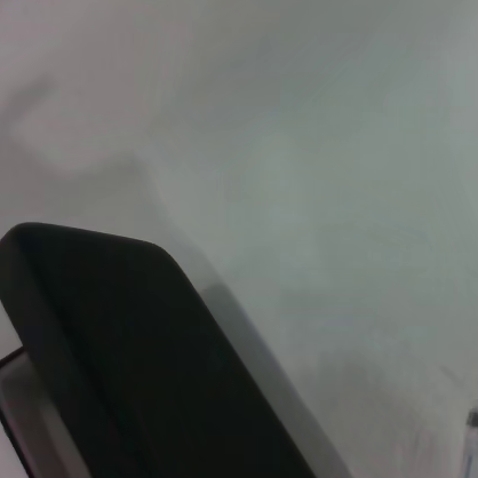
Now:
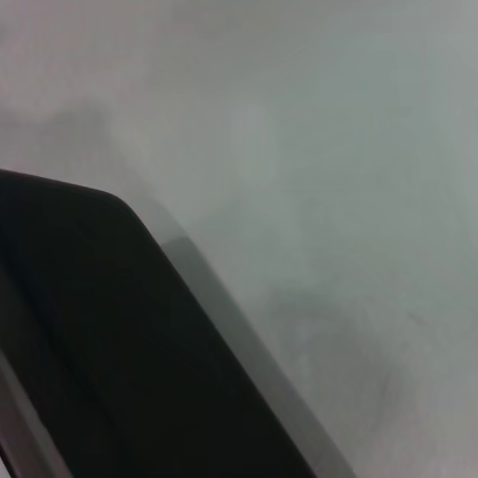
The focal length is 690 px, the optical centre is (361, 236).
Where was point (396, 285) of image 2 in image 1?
[427, 334]
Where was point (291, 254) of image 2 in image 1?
[324, 302]
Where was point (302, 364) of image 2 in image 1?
[336, 412]
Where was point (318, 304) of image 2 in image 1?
[351, 353]
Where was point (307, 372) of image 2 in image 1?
[341, 420]
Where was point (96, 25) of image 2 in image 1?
[134, 77]
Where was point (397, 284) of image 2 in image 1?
[428, 332]
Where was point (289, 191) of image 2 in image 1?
[322, 240]
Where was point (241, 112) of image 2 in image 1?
[275, 162]
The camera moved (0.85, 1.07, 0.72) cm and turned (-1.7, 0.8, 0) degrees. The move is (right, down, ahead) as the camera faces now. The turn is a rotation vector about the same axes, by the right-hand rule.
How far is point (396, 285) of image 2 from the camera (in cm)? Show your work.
Same point in image 1: (427, 334)
Lens distortion: small
Without the rotation = (427, 334) rotated by (1.7, -0.8, 0) degrees = (417, 313)
Parallax in y = 313 - 285 = 28 px
Pixels from centre = 313 - 236 = 77 px
Depth = (focal length * move down - pixels from centre * move ahead) / parallax = (690 * 1.07 - 77 * 0.72) / 28 = (738.3 - 55.44) / 28 = 682.86 / 28 = 24.4 cm
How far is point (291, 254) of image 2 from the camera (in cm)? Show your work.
Same point in image 1: (324, 302)
Lens distortion: small
Without the rotation = (324, 302) rotated by (1.7, -0.8, 0) degrees = (314, 281)
Parallax in y = 281 - 254 = 27 px
Pixels from centre = 281 - 236 = 45 px
Depth = (focal length * move down - pixels from centre * move ahead) / parallax = (690 * 1.07 - 45 * 0.72) / 27 = (738.3 - 32.4) / 27 = 705.9 / 27 = 26.1 cm
